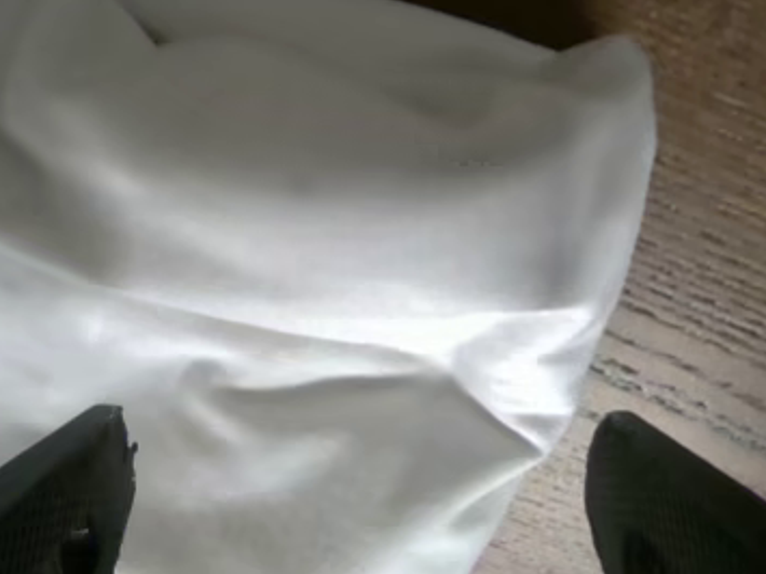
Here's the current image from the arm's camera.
sideways + vertical offset from gripper axis to the cloth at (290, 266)
Use centimeters. -> left: 1.2, then up: 1.0
What depth would a depth sensor at the camera report for the cloth? Use centimeters. Leave out the unit. -> 11.9
